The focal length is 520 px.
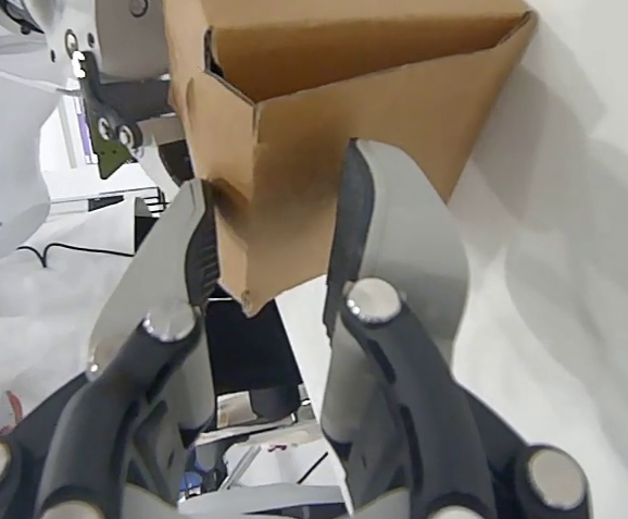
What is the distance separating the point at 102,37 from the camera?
15.9 cm

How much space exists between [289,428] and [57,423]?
110.1cm

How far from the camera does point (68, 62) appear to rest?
0.603ft

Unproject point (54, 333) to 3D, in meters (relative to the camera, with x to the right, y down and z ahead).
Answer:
(-0.390, 0.108, 0.784)

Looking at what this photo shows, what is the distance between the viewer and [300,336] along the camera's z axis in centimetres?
42.1

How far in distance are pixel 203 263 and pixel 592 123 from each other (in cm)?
9.0

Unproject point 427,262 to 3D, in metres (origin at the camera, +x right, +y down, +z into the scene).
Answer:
(0.020, 0.000, 0.093)

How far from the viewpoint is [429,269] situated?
9.3cm

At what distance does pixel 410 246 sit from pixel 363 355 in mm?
22

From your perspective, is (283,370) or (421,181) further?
(283,370)

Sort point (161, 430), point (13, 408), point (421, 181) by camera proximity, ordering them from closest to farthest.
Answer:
point (161, 430) < point (421, 181) < point (13, 408)

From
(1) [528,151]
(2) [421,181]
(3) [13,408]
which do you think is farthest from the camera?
(3) [13,408]

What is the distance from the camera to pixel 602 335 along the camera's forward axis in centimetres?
12.4

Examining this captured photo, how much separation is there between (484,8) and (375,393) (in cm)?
9.1

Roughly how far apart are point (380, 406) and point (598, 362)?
73 mm

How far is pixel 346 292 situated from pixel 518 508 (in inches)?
1.50

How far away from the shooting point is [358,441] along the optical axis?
90mm

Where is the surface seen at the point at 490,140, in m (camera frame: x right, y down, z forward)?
(0.050, -0.035, 0.145)

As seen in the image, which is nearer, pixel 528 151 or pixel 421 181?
pixel 421 181

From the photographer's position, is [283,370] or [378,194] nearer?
[378,194]

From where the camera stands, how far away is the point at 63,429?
69 millimetres

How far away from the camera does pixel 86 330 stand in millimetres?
784

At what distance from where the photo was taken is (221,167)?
12.3 cm
